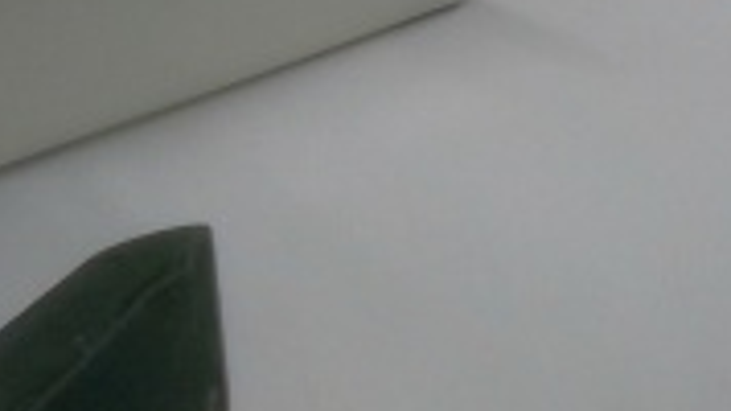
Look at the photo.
Operator: Need to know if the surface at <367, 322> is further from the camera than the surface at <158, 145>.
Robot: No.
Operator: What is the depth value of the surface at <589, 232> in cm?
Robot: 30.6 centimetres.
Operator: Determine the distance from the surface at <18, 306> to the surface at <683, 347>. [cm]
Robot: 21.2 centimetres.
Operator: The surface at <18, 306> or the surface at <683, 347>, which one's closer?
Robot: The surface at <683, 347>.
Operator: If I'm looking through this camera, how far away is the surface at <256, 289> in cm?
Robot: 30.4 centimetres.
Operator: Tell me the distance from the camera to the surface at <683, 322>. [cm]
Robot: 26.5 centimetres.
